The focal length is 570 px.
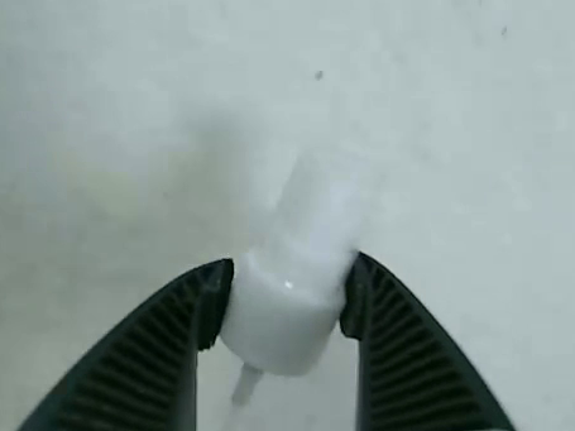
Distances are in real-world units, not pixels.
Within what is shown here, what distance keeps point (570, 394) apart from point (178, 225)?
0.436ft

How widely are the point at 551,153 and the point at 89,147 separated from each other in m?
0.13

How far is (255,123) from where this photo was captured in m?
0.16

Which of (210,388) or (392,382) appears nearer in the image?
(392,382)

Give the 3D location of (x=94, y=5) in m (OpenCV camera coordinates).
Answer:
(-0.051, -0.056, 0.153)

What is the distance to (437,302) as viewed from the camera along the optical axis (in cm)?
17.2

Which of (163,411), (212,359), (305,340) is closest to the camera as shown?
(163,411)

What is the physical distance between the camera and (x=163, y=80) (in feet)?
0.52

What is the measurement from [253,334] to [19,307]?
0.10m

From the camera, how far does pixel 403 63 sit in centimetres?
15.2

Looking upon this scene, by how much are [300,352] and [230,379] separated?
7.0cm

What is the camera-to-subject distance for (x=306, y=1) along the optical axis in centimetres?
14.9

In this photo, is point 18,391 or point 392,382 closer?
point 392,382

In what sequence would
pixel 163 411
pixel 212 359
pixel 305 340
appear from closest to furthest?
1. pixel 163 411
2. pixel 305 340
3. pixel 212 359

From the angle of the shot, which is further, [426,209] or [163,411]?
[426,209]

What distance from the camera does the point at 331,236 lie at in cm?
12.5

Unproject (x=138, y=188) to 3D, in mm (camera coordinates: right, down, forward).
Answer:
(-44, -8, 168)

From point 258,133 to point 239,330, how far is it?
0.06 m

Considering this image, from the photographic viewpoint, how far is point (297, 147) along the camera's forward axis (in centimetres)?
16.1

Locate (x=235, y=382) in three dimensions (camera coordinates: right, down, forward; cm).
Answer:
(-1.7, 5.5, 18.9)

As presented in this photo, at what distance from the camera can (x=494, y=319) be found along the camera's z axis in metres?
0.17

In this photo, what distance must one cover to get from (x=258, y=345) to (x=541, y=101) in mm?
99

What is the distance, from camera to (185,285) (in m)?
0.12
